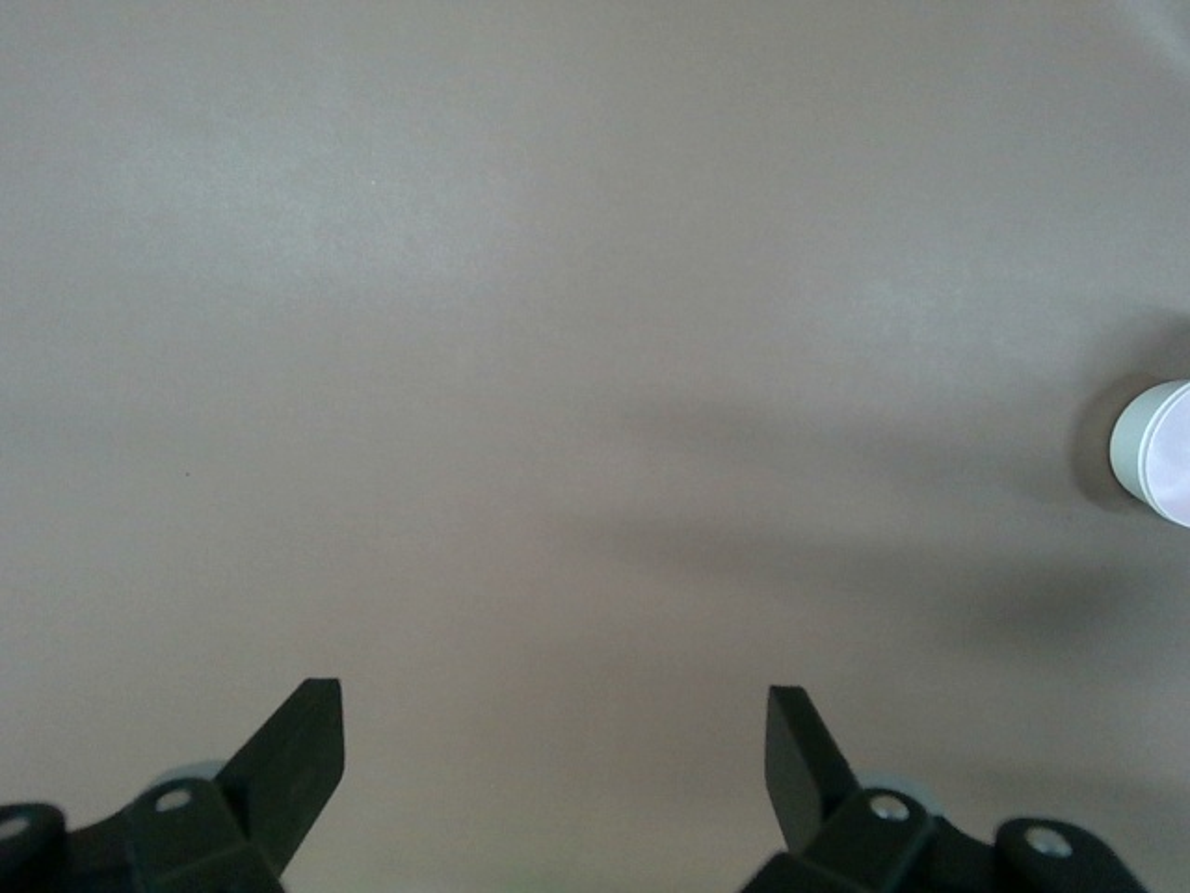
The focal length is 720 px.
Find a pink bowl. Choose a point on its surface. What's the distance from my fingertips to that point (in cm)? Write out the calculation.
Where the fingertips would meet: at (555, 727), depth ≈ 16.4 cm
Pink bowl: at (1157, 453), depth ≈ 53.8 cm
Forward = object depth - fingertip depth = 53.8 - 16.4 = 37.4 cm
Right of the fingertips ≈ 43.0 cm
Down from the fingertips ≈ -6.3 cm
Total distance = √(forward² + right² + down²) = √(37.4² + 43.0² + (-6.3)²) = 57.3 cm
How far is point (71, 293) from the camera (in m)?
0.50
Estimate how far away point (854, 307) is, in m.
0.54
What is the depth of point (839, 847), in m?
0.10
